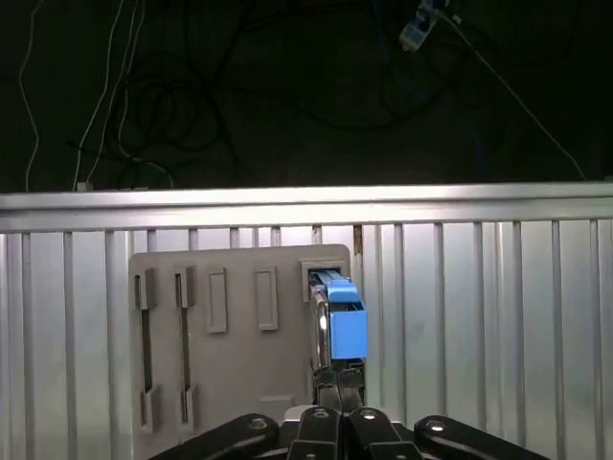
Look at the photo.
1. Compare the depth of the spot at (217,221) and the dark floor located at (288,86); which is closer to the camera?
The spot at (217,221) is nearer the lens.
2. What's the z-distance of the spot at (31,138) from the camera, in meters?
Depth: 1.189 m.
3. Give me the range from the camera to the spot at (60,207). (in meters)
About 0.357 m from the camera.
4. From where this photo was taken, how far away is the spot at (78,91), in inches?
46.9 in.
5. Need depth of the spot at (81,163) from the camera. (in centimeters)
It's roughly 118.8 cm from the lens.
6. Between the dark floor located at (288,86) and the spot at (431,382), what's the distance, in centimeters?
Just about 104.6 cm.
